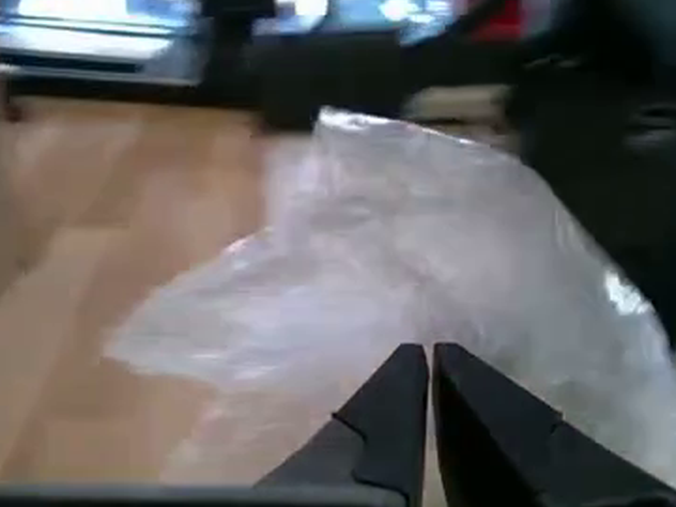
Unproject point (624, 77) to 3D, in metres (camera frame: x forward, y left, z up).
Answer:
(0.130, -0.063, 0.038)

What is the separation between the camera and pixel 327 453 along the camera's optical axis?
0.215 ft

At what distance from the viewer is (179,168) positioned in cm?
48.8

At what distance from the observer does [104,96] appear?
592 mm

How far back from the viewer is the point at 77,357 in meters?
0.311

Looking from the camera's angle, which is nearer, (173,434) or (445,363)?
(445,363)

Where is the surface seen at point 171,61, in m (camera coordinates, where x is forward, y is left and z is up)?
(0.625, 0.165, 0.193)

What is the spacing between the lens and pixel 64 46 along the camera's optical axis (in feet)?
2.113

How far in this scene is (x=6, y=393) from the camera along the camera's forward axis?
0.947 ft

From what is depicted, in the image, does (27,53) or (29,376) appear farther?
(27,53)

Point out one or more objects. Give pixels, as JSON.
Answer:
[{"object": "bubble wrap", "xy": [408, 308]}]

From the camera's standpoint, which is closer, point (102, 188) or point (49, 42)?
point (102, 188)

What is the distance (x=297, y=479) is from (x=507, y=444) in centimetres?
2.4

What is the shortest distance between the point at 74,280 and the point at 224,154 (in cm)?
19.1

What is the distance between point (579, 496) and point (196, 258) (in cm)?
35.3

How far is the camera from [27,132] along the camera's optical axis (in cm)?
52.3

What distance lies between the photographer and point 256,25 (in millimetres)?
550

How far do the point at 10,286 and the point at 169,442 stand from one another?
0.487 ft
